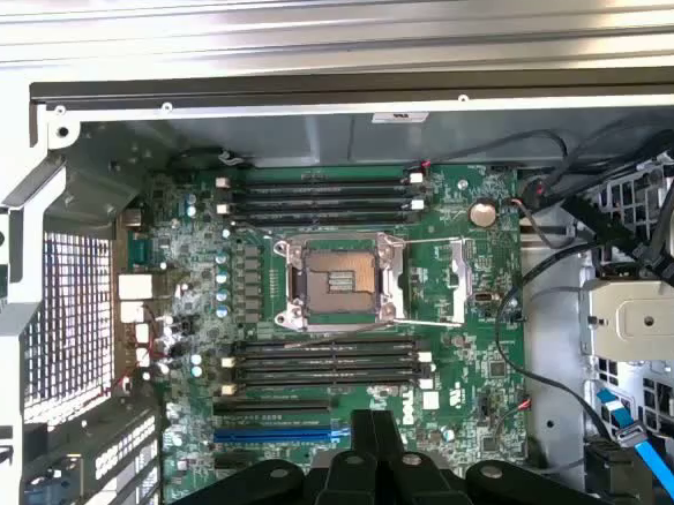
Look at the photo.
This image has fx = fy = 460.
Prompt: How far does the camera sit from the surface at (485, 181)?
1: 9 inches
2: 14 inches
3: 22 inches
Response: 2

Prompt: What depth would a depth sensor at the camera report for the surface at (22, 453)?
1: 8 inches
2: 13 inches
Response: 1

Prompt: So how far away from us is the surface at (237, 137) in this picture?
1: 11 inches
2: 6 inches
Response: 1

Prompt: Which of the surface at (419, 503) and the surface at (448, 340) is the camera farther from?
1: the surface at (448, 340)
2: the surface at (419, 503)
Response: 1

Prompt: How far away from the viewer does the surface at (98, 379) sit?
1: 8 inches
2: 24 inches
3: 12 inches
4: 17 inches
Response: 3

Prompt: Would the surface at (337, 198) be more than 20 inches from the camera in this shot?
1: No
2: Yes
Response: 1

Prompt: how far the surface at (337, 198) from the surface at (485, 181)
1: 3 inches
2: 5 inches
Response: 2

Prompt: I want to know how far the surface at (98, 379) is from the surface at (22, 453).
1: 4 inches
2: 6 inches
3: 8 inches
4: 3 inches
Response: 1

